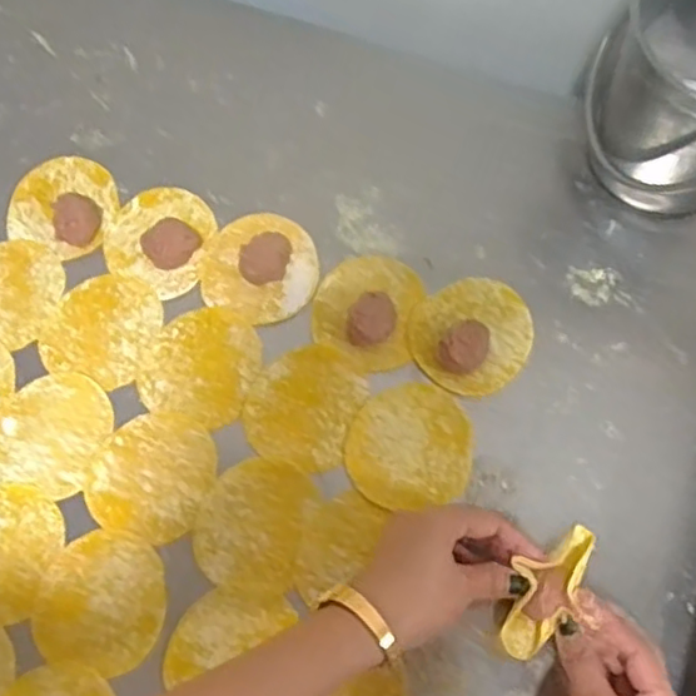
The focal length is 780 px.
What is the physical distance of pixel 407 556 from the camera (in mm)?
420

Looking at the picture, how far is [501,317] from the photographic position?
549mm

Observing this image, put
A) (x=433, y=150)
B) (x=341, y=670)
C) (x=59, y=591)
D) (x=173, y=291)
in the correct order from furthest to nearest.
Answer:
(x=433, y=150) → (x=173, y=291) → (x=59, y=591) → (x=341, y=670)

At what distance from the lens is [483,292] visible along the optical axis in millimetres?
555

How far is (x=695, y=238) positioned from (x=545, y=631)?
0.313 metres

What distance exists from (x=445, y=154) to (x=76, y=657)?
0.437 metres

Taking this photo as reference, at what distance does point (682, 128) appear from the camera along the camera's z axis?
520 millimetres

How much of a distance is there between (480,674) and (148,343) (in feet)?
0.992

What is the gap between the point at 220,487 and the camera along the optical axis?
1.640 ft

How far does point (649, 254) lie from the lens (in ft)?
1.905

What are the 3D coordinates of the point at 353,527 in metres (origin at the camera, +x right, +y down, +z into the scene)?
(0.003, 0.115, 0.495)

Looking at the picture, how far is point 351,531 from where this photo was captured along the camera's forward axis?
1.621 feet

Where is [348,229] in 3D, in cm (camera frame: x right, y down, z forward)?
(0.0, -8.5, 57.0)

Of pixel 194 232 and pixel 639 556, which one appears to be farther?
pixel 194 232

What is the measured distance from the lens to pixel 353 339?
0.534 meters

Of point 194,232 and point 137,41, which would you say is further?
point 137,41

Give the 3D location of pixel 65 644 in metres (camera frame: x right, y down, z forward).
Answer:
(-0.172, 0.181, 0.463)

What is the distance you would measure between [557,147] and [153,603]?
0.447 m

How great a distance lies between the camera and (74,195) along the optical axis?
22.33 inches

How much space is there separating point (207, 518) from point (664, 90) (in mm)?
390

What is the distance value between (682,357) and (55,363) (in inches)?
16.88

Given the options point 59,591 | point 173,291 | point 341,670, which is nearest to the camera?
point 341,670

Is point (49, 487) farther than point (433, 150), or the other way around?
point (433, 150)
